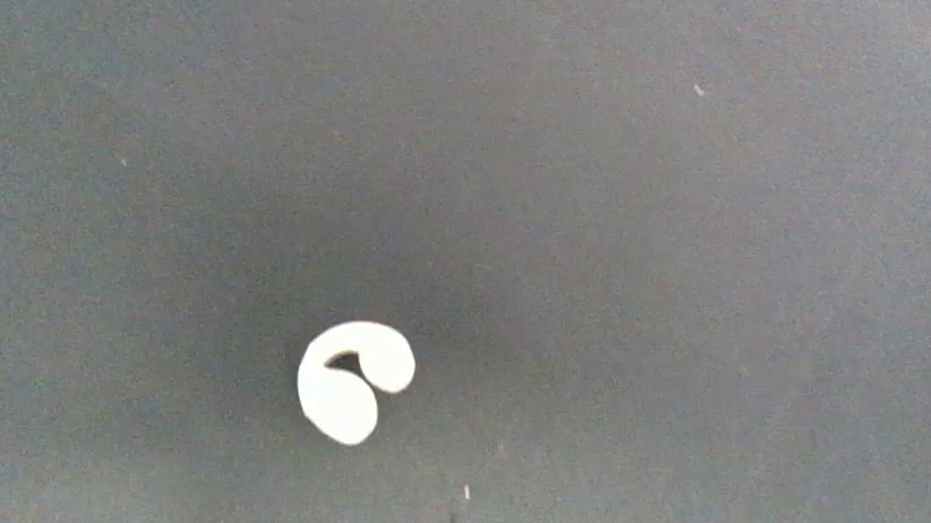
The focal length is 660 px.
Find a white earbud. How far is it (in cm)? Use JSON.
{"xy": [338, 400], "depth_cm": 15.8}
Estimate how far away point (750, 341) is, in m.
0.20
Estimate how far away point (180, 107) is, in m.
0.17
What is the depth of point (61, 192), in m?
0.15
